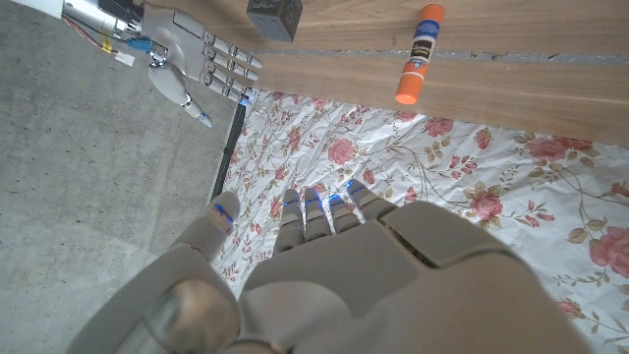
- distance from camera to point (x=257, y=104): 36.5 in
- depth at the block at (x=273, y=16): 11.8 in
- point (x=432, y=109) minus the glue stick at (x=419, y=52) depth: 10.7 in
- real distance the block at (x=273, y=16) to point (x=488, y=87): 14.6 in
- point (x=488, y=87) z-depth: 14.9 in
- real distance point (x=431, y=38) to the glue stick at (x=419, y=52): 0.8 in
- point (x=352, y=176)–point (x=257, y=104) distance: 20.3 in
- distance to point (x=203, y=146) minus distance to point (x=450, y=143): 16.2 in
